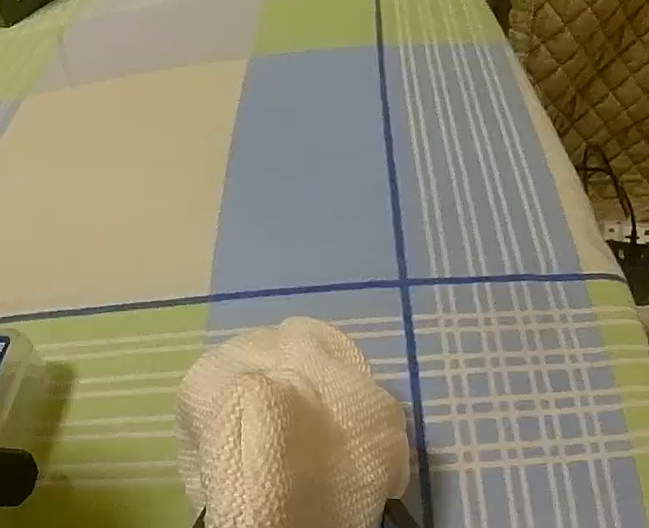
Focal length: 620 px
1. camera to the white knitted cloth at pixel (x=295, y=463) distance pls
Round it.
Measured from the camera, the white knitted cloth at pixel (x=295, y=463) is 4 in away.
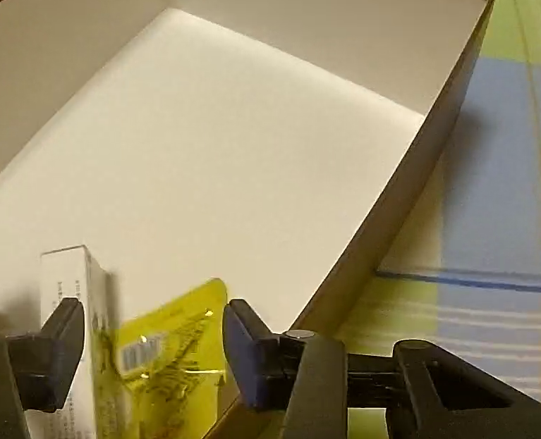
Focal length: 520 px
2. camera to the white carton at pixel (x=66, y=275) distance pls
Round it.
Measured from the camera, the white carton at pixel (x=66, y=275) is 10 in away.
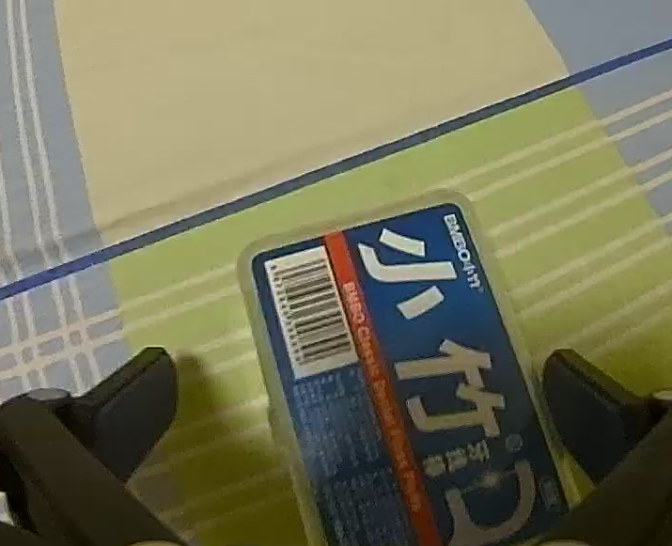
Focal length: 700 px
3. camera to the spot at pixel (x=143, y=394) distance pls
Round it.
Measured from the camera, the spot at pixel (x=143, y=394) is 5 in away.
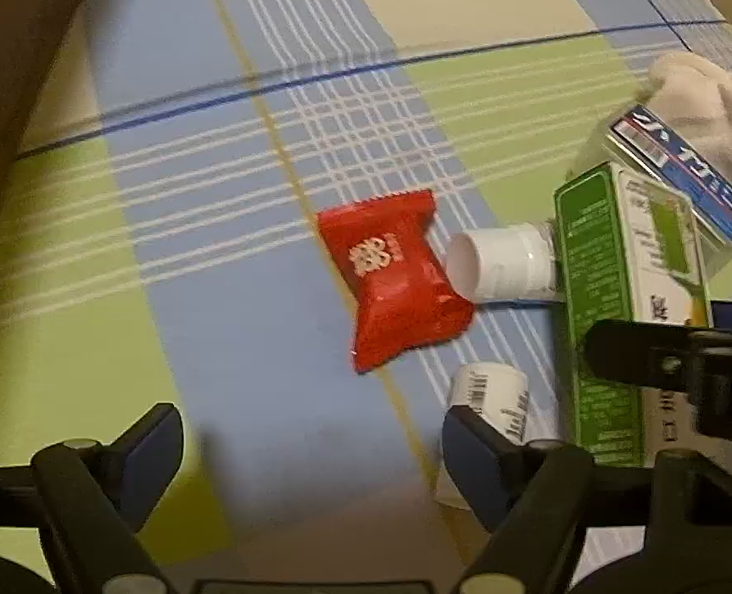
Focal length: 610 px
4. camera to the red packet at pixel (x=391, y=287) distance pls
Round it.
Measured from the camera, the red packet at pixel (x=391, y=287) is 8 in away.
